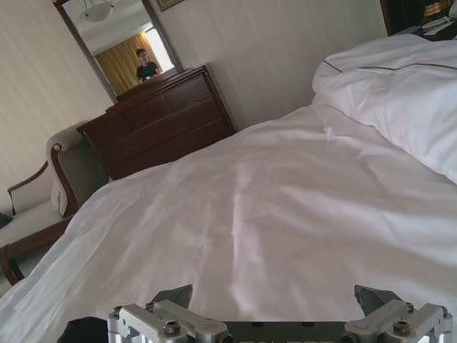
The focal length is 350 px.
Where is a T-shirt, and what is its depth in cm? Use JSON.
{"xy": [145, 72], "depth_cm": 301.1}
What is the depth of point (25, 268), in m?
1.595
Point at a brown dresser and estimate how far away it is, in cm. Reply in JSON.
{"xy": [172, 116], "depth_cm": 275.0}
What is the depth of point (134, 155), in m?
2.854
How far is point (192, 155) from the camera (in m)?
1.346
